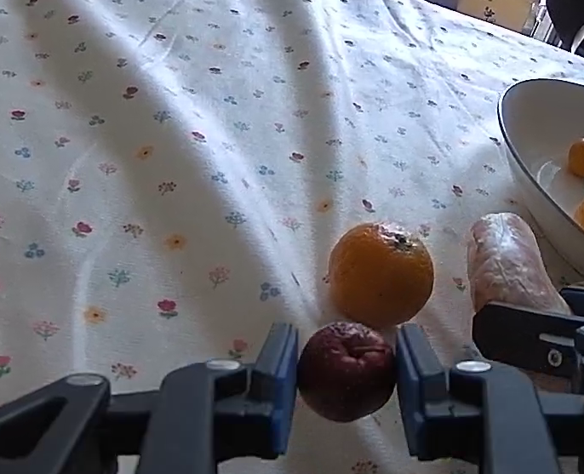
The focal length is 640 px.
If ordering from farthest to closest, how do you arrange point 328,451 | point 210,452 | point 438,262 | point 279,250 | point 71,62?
1. point 71,62
2. point 438,262
3. point 279,250
4. point 328,451
5. point 210,452

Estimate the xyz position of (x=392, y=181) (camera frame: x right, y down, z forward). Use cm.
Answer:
(5.0, -2.8, 31.4)

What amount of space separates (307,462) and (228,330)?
5.5 centimetres

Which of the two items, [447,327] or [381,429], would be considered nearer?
[381,429]

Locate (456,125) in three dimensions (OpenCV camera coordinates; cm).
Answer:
(10.0, -6.8, 37.3)

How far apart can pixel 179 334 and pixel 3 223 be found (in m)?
0.08

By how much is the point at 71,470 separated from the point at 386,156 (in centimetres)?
27.6

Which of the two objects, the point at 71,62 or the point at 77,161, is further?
the point at 71,62

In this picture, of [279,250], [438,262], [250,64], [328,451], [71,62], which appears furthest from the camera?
[250,64]

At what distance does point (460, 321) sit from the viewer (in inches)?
9.89

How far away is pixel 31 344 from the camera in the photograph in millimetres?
190

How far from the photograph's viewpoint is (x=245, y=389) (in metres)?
0.11

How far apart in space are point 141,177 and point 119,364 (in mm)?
93

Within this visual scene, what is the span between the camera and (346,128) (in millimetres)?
328

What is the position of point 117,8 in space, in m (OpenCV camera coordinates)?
(-0.113, -0.141, 0.371)

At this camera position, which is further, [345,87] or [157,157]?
[345,87]

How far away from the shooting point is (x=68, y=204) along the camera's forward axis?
23.8cm

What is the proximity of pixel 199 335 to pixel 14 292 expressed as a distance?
0.07 meters

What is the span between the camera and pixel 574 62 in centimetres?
54.5

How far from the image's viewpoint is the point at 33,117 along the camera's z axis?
274 millimetres

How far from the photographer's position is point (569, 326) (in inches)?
6.43

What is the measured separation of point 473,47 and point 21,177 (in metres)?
0.38

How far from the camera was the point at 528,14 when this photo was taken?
2.27 metres
